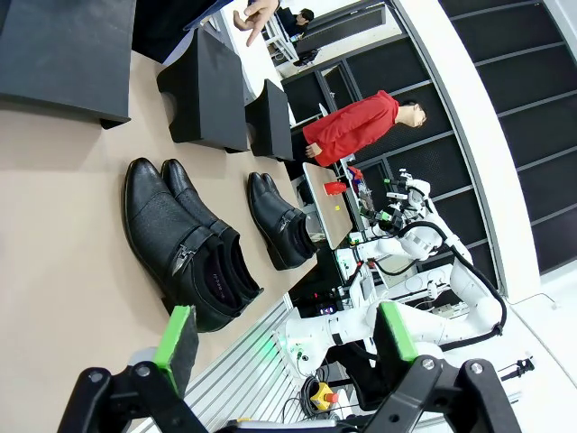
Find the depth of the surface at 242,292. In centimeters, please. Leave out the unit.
48.8
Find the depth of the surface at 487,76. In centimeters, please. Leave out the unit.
359.3
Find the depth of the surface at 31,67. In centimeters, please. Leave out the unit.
24.4
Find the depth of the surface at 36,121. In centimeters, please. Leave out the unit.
31.2
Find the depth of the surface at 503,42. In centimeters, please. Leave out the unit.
338.7
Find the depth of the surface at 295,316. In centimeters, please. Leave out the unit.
117.2
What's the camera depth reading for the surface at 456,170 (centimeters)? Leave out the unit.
426.9
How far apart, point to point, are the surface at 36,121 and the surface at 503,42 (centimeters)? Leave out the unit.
514.2
